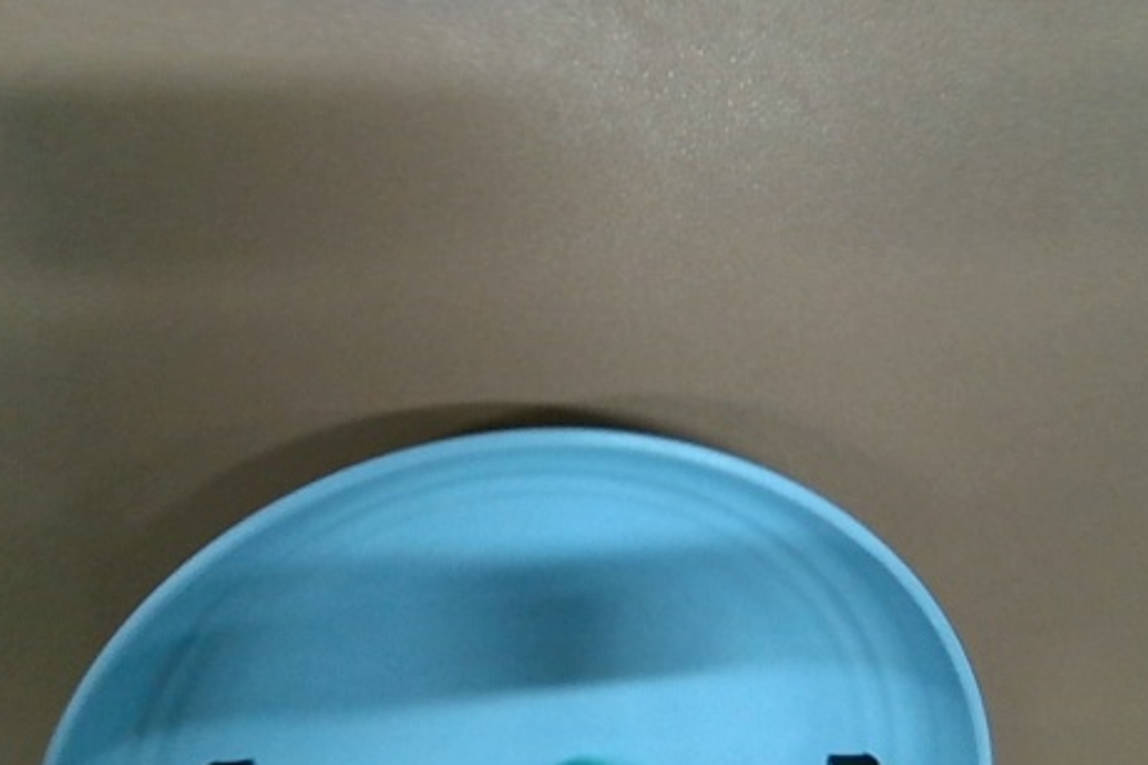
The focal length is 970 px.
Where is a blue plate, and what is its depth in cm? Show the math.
Pixel: (463, 617)
Edges: (63, 721), (982, 721)
Span in the image = 982 − 63 = 919 px
Physical span ≈ 17.6 cm
Distance from the camera = focal length × physical span ÷ span in the image = 970 × 17.6 ÷ 919 = 18.6 cm
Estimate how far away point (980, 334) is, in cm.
20.2
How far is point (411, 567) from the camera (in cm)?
19.3
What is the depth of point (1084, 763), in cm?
24.0
